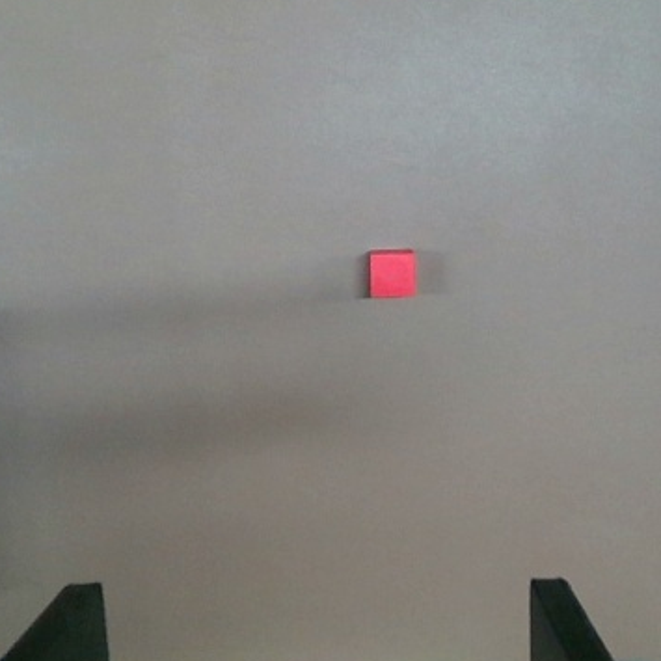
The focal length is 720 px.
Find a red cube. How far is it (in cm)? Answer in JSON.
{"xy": [393, 265], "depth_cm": 57.1}
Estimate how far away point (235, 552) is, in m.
0.66
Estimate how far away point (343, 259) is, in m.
0.60
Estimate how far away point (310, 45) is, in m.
0.57
